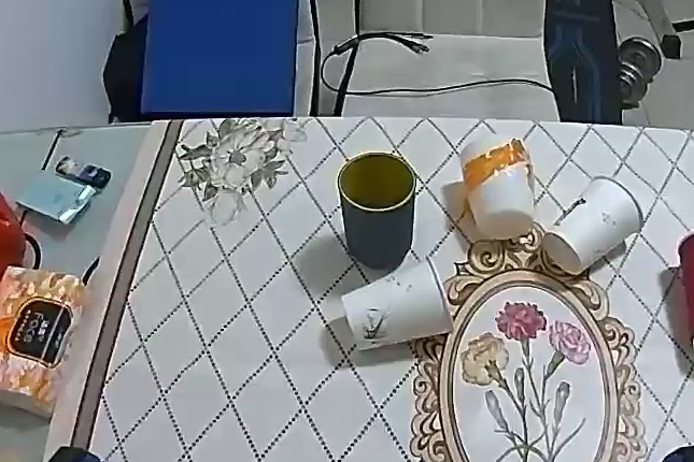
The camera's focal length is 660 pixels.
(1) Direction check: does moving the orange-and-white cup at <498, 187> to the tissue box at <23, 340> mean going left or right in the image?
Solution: left
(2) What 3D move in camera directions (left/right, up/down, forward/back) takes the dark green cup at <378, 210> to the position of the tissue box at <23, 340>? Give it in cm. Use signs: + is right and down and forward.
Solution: -34.4, +12.2, -1.1
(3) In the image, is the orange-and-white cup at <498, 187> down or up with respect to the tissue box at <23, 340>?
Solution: up
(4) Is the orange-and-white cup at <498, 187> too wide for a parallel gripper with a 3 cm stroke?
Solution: Yes
